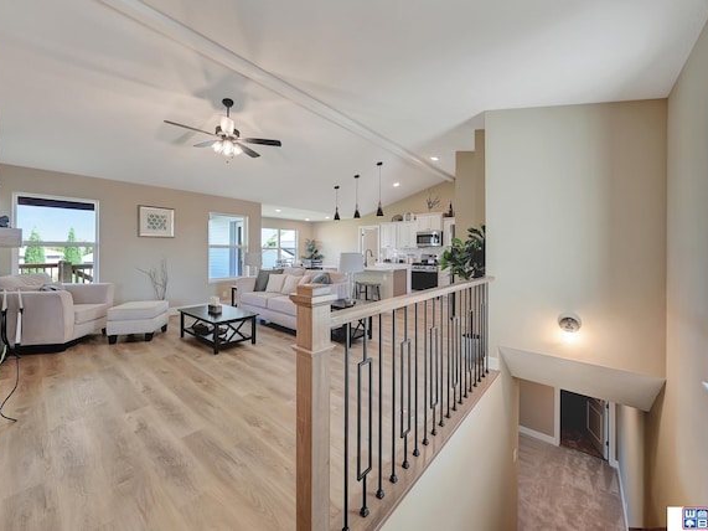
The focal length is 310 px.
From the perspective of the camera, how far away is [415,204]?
869 cm

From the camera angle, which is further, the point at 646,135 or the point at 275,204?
the point at 275,204

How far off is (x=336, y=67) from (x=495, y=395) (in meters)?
3.34

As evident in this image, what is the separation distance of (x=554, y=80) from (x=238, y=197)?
6.20 m

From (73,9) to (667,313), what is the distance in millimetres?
5046

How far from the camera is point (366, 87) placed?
2.99 m

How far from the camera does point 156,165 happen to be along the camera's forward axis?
508cm

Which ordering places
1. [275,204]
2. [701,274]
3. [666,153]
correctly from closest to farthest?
1. [701,274]
2. [666,153]
3. [275,204]

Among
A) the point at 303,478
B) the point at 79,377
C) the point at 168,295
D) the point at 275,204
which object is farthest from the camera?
the point at 275,204

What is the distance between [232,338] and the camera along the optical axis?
4.12m

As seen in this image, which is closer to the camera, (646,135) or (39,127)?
(646,135)

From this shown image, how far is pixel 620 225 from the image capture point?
8.32ft

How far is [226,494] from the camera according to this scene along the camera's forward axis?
162 cm

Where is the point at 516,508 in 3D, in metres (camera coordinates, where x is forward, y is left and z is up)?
(3.73, -2.00, -2.97)

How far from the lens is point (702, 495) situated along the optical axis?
64.3 inches

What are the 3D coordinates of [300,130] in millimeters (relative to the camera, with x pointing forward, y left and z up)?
(4418, 748, 1915)

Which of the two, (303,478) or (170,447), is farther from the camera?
(170,447)

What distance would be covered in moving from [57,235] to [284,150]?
3826mm

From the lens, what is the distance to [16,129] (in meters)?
3.79

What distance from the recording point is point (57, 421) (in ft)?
7.51

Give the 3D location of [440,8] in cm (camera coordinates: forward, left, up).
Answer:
(185, -53, 155)

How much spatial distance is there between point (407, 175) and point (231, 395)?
19.1 feet

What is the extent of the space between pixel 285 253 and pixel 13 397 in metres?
8.08
